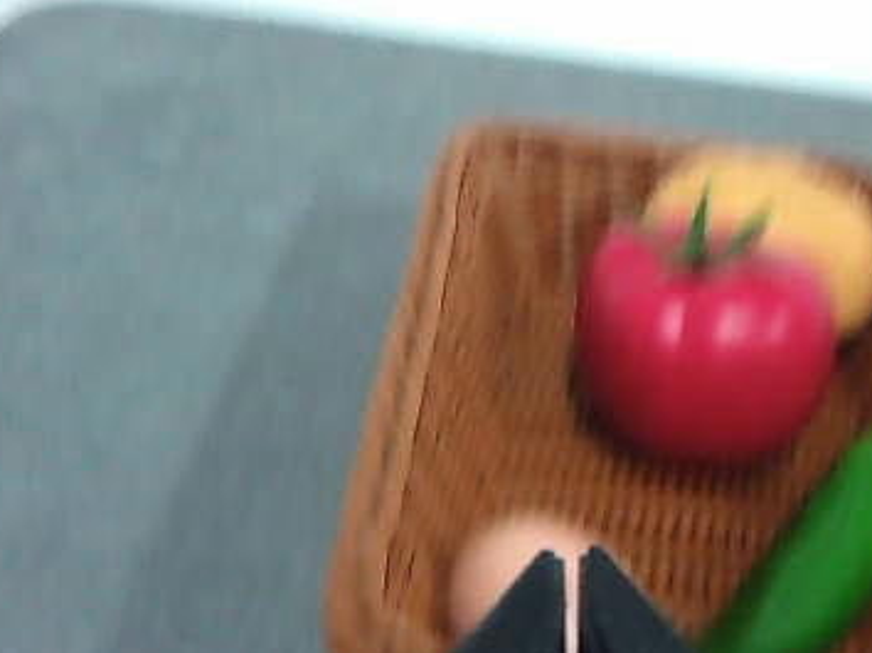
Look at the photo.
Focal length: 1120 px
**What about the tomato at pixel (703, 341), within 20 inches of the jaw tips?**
yes

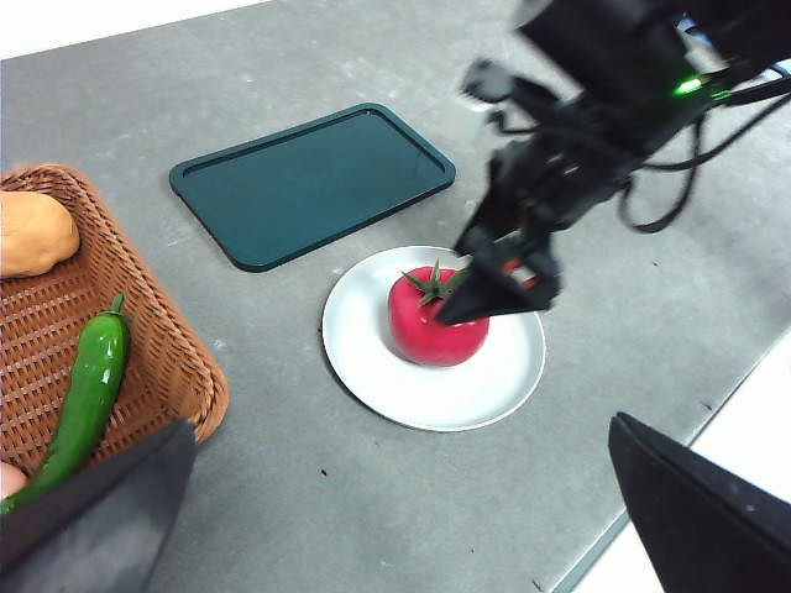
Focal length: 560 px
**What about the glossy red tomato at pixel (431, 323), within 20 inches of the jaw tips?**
yes

